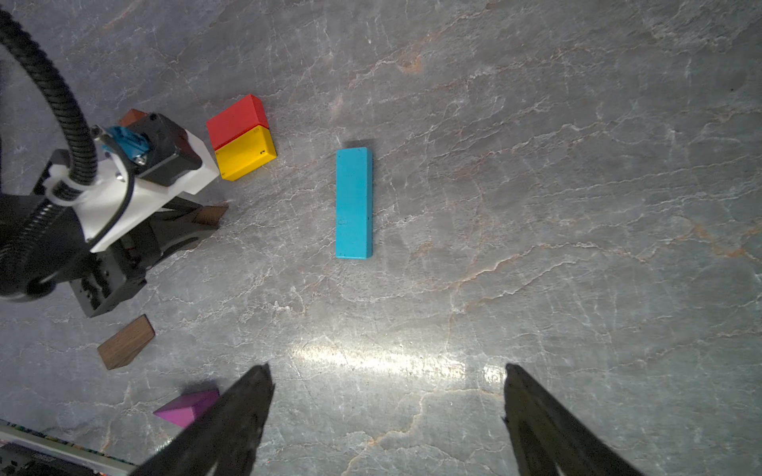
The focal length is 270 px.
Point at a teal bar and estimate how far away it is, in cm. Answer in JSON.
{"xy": [354, 202], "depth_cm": 23.1}
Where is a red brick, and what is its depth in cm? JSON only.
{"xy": [236, 119], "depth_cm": 25.9}
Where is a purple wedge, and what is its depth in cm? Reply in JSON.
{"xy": [188, 409], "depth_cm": 26.7}
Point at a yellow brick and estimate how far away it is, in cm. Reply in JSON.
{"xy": [247, 155], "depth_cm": 25.6}
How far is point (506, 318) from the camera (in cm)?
21.4
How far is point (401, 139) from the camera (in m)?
0.234
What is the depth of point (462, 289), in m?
0.222
